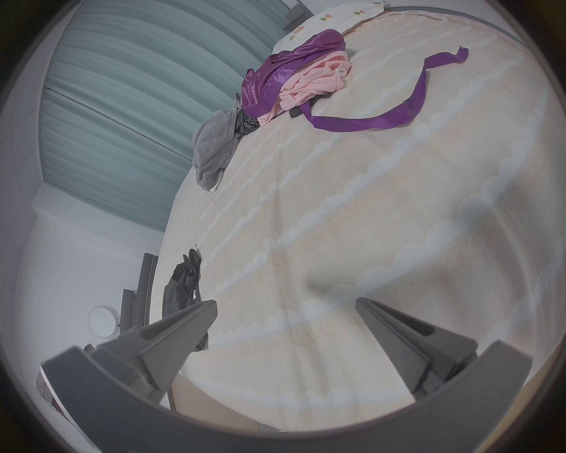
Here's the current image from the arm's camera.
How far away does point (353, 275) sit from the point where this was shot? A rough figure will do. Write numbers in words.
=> Four inches
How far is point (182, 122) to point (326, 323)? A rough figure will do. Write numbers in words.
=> Sixty-nine inches
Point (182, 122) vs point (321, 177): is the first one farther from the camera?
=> Yes
